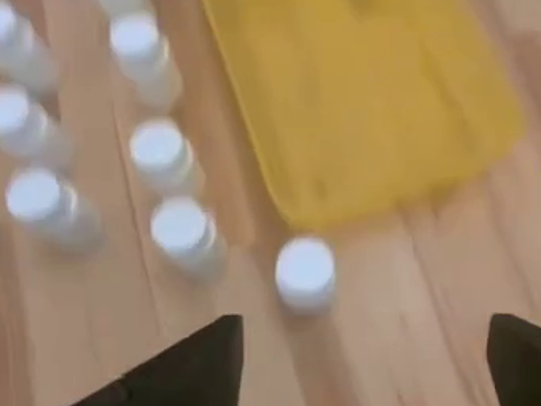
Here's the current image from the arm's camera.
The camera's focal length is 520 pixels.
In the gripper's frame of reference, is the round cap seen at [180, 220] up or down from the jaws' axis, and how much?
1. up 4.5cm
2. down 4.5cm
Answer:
2
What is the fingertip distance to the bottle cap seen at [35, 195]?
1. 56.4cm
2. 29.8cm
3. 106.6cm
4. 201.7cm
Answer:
2
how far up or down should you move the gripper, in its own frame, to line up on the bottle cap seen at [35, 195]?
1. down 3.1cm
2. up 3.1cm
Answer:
1
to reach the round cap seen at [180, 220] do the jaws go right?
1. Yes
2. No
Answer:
2
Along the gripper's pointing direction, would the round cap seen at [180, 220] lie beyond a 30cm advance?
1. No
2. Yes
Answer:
1
